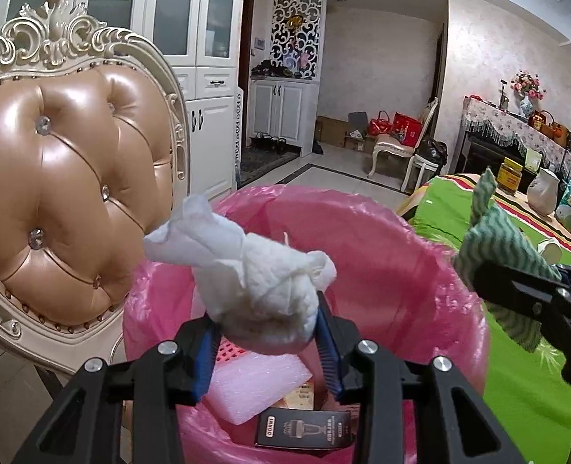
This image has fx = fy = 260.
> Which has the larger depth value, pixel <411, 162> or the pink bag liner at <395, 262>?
Pixel <411, 162>
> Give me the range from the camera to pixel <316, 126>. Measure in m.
3.83 metres
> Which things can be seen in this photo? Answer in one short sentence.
There is a tufted chair, a pink plastic bag, a crumpled white wad, black gripper jaws, a green tablecloth and white cabinets.
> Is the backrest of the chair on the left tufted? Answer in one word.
Yes
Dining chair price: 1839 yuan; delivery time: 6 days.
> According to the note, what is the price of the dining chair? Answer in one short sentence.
The dining chair costs 1839 yuan.
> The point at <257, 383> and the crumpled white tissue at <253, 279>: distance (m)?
0.14 metres
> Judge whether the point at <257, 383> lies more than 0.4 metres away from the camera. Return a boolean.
False
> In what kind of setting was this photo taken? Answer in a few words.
Inside a home
